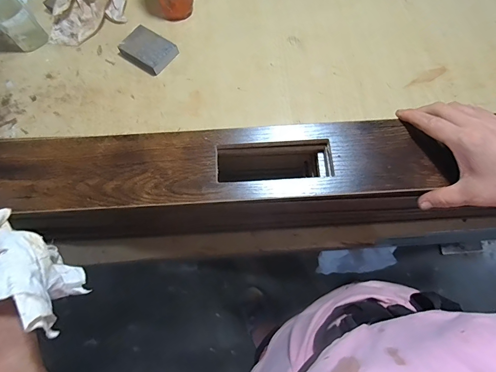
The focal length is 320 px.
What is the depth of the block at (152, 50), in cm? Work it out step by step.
Edge pixels: (126, 36), (169, 63)
Actual size: about 10.2 cm
Apparent size = sqrt((169 - 126)^2 + (63 - 36)^2) = 51 px
Depth = focal length * actual size / apparent size = 320 * 10.2 / 51 = 64.0 cm
